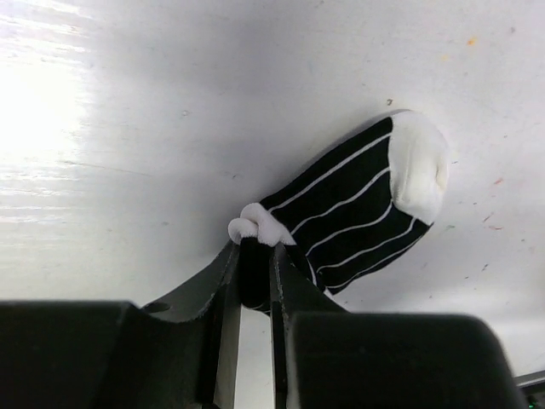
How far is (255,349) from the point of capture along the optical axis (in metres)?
0.210

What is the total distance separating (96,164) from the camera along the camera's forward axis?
0.122 meters

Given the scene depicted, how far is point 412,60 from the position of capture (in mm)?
139

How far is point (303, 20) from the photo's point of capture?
118 mm

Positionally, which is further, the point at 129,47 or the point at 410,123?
the point at 410,123

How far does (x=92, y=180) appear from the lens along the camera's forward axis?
0.125 m

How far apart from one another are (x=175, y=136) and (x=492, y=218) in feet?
0.670

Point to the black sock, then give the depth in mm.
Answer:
(358, 213), 166 mm

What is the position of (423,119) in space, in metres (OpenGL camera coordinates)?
(0.069, 0.039, -0.150)

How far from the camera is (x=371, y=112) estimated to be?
0.146m

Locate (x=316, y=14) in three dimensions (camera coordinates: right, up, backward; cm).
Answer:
(1.6, 6.9, -11.8)

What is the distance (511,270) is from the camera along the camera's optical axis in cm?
25.8

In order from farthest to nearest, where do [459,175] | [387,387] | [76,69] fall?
[459,175] > [76,69] > [387,387]

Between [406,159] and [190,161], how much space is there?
100mm

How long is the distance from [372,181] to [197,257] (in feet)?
0.299

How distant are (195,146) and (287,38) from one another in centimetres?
5.2

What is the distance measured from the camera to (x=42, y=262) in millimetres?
135

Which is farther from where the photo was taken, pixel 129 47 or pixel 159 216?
pixel 159 216
